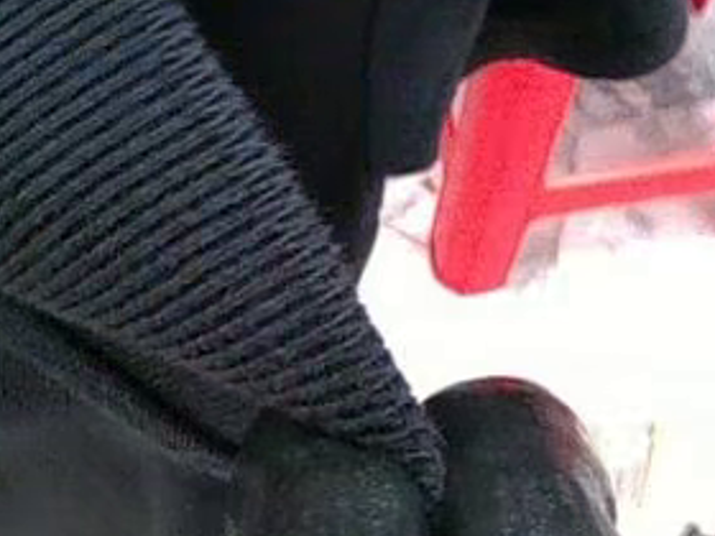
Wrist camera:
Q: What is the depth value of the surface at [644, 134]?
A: about 101.8 centimeters
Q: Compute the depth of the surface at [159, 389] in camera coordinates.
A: about 8.4 centimeters
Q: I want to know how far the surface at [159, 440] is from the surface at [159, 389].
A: about 0.6 centimeters
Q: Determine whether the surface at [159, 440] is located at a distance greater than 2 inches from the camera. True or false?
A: true
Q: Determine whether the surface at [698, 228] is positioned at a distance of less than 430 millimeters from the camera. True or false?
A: false
